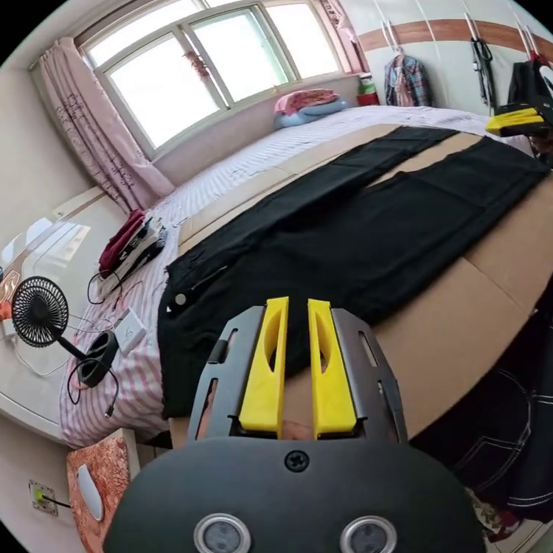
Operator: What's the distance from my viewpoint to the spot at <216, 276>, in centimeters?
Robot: Roughly 48.1 cm
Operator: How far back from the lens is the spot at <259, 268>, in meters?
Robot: Roughly 0.432 m
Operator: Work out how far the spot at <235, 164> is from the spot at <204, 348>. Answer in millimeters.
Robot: Roughly 1781 mm
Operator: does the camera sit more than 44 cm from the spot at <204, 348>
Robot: No
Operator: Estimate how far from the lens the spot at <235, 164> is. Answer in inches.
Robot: Roughly 67.3 in
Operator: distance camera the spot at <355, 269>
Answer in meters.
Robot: Roughly 0.337 m
